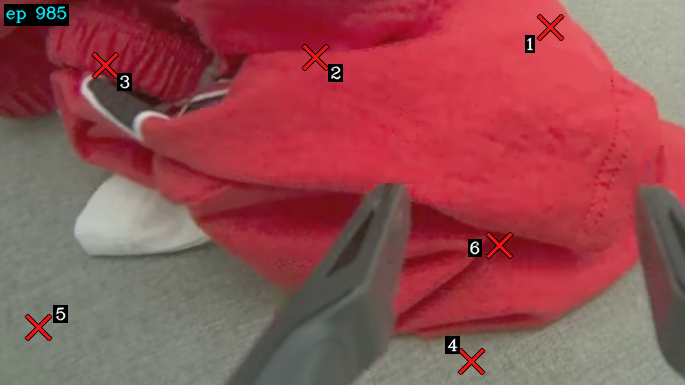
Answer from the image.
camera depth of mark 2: 0.16 m
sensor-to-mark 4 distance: 0.18 m
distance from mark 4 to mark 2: 0.10 m
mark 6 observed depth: 0.18 m
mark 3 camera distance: 0.19 m
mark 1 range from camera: 0.18 m
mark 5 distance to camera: 0.21 m
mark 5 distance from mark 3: 0.08 m
